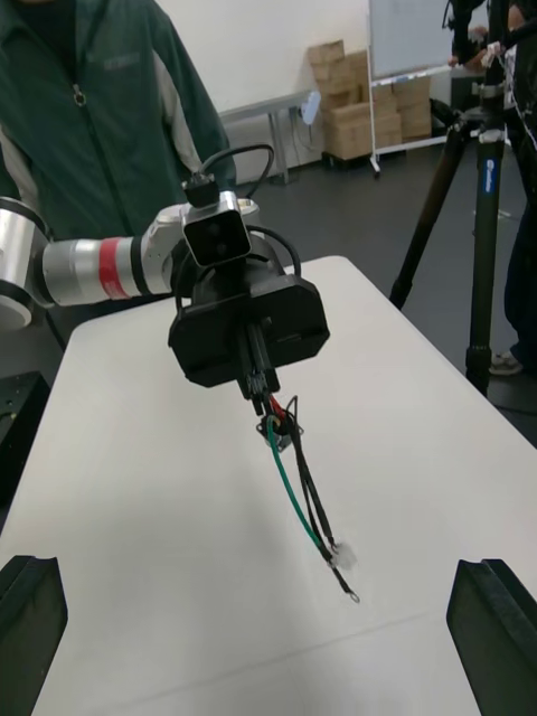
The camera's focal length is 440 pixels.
Between point <364, 156> and point <184, 273>, the object deeper in the scene is point <364, 156>.
Between point <128, 570> and point <125, 487>, the one more in the foreground is point <128, 570>.
From the camera's viewpoint, the farther of point <450, 260> and point <34, 408> is point <450, 260>.
